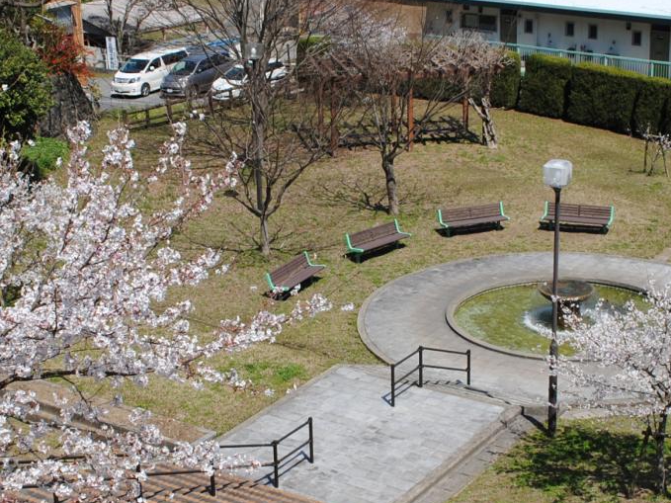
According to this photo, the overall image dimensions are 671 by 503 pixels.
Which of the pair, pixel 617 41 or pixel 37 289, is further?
pixel 617 41

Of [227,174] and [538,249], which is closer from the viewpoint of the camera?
[227,174]

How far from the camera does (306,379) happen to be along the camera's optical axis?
1928cm

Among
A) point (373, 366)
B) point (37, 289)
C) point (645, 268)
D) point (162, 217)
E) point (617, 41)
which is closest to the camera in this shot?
point (37, 289)

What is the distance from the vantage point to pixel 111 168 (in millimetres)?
27176

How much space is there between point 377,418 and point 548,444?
2586 millimetres

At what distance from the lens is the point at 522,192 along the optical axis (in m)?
28.1

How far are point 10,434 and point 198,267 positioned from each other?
2580mm

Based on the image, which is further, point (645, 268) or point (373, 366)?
point (645, 268)

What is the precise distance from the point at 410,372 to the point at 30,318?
11.1m

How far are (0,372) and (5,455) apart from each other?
3.35 ft

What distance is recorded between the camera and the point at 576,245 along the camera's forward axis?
24.7 metres

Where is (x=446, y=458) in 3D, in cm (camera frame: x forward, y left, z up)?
(1657, -155, -289)

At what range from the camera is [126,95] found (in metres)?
35.9

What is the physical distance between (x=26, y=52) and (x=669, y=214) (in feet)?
48.9

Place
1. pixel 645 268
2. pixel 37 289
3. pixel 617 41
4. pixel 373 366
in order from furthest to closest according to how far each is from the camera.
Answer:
pixel 617 41 → pixel 645 268 → pixel 373 366 → pixel 37 289

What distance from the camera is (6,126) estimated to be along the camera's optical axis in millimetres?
26011

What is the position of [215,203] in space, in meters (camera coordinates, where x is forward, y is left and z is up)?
(27.55, 2.77, 1.12)

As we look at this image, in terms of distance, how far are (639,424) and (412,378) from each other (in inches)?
146

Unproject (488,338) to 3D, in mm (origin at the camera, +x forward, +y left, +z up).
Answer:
(20611, -2658, -1512)

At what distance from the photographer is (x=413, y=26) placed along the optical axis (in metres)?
39.4

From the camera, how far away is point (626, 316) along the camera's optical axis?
56.1 ft

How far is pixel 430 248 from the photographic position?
24.9 meters
